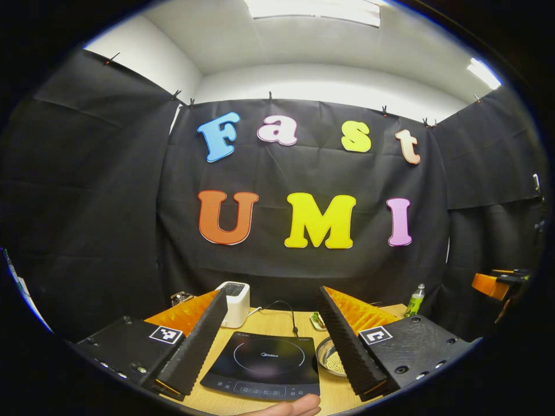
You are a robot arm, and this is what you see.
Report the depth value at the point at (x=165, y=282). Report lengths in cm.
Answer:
87 cm.
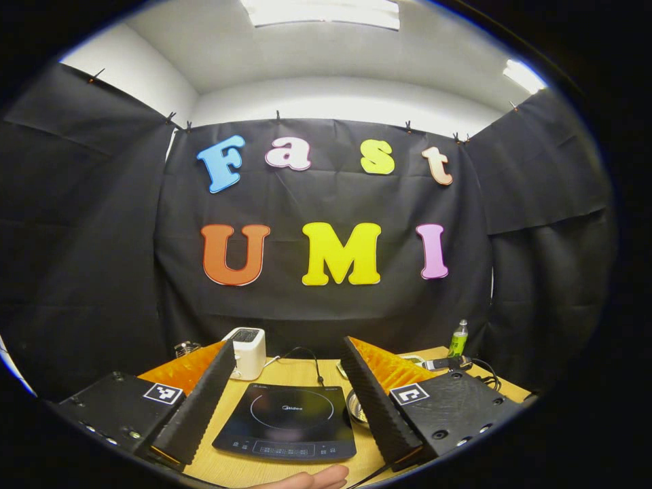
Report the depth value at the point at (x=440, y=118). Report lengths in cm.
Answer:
130 cm.
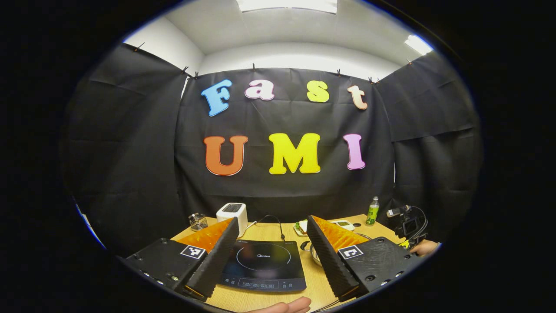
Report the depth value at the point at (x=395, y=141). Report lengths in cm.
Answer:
91 cm.
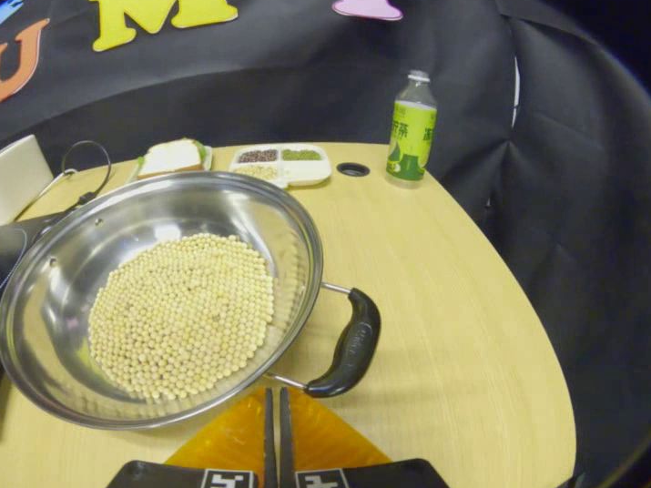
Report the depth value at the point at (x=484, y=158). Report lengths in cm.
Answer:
81 cm.
